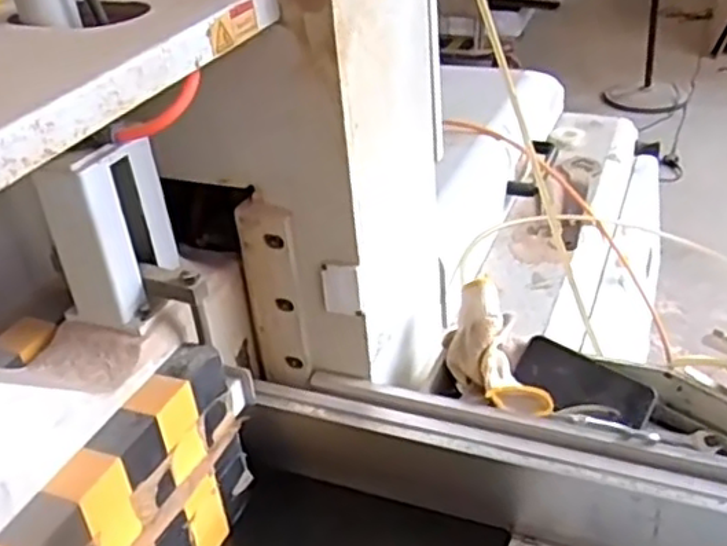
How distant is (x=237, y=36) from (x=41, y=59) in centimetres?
15.6

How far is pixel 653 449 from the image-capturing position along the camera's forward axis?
75.1 cm

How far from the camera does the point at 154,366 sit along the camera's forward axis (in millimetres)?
746

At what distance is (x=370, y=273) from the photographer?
0.825 m

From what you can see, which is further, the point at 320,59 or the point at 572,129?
the point at 572,129

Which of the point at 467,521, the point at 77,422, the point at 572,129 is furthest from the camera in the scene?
the point at 572,129

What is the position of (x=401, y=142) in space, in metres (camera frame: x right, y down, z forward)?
(0.045, -0.152, 0.893)

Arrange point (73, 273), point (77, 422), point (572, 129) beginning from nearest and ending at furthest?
point (77, 422) → point (73, 273) → point (572, 129)

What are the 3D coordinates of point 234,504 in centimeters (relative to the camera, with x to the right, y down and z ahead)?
(-14.1, 25.2, 85.9)

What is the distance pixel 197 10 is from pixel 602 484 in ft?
1.815

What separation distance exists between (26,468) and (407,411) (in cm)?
37.7

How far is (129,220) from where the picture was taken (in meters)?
0.735

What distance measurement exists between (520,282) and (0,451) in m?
0.825

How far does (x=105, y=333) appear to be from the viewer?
2.474 feet

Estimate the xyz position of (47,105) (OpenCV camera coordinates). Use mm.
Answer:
(-189, -101, 468)

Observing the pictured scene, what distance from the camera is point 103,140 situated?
692 millimetres

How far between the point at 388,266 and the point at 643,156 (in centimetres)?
115.3

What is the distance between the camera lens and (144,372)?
0.733m

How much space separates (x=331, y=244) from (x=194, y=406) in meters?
0.210

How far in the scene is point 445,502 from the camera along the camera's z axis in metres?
0.839

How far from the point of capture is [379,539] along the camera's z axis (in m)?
0.801

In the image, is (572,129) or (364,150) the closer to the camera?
(364,150)

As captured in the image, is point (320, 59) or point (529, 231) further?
point (529, 231)
